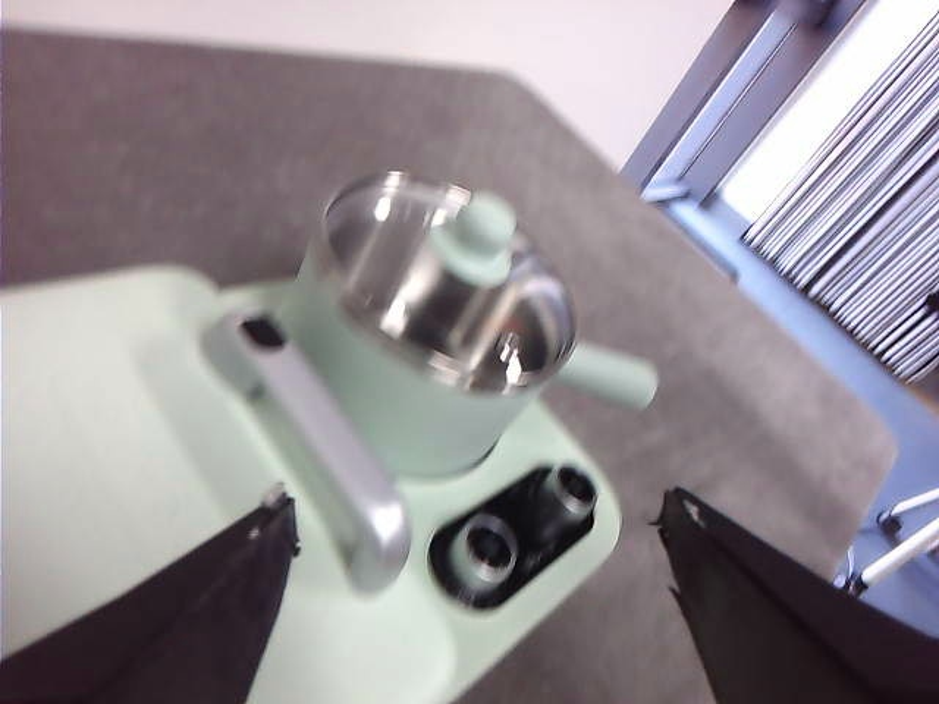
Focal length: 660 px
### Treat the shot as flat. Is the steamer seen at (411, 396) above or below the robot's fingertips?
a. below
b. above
b

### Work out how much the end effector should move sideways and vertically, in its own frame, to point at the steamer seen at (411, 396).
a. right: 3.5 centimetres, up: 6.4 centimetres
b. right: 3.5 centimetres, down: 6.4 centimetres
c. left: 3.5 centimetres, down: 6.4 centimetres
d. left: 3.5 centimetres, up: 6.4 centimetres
c

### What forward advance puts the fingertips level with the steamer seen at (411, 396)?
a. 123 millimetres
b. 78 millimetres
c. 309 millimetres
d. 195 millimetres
d

